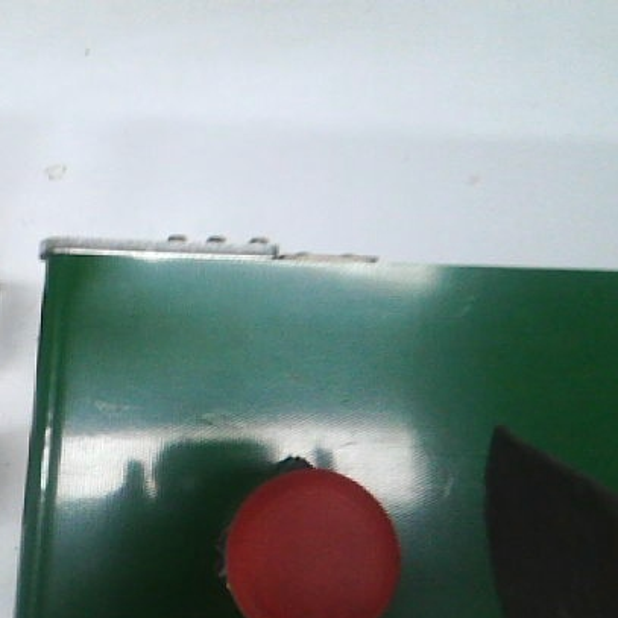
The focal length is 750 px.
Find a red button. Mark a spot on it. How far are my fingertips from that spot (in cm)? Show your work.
Where the fingertips would meet: at (229, 546), depth ≈ 11.6 cm
Red button: at (310, 558), depth ≈ 14.8 cm
Ahead = object depth - fingertip depth = 14.8 - 11.6 = 3.2 cm
Right of the fingertips ≈ 1.6 cm
Down from the fingertips ≈ 1.1 cm
Straight-line distance = sqrt(ahead^2 + right^2 + down^2) = sqrt(3.2^2 + 1.6^2 + 1.1^2) = 3.7 cm
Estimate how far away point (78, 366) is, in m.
0.242
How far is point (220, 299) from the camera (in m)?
0.245
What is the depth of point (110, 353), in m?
0.243
